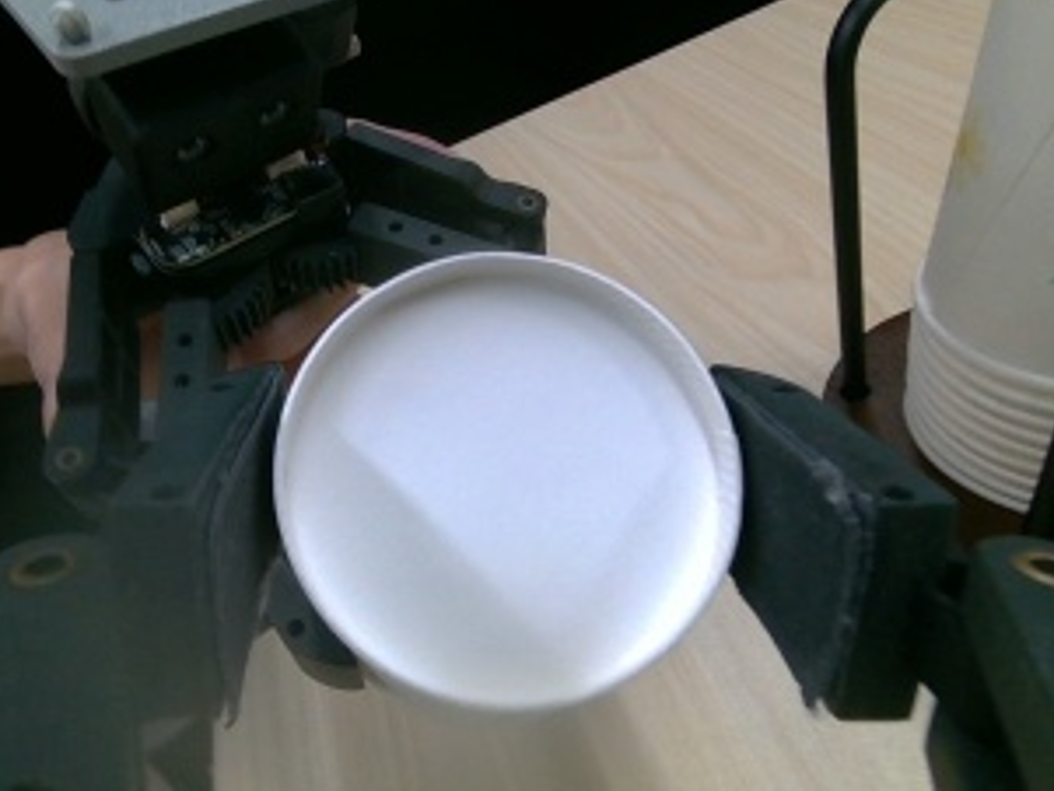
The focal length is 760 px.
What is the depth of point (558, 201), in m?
0.39
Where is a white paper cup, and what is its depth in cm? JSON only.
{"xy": [505, 477], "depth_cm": 8.5}
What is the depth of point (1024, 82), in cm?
13.9
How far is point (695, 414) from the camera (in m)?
0.09
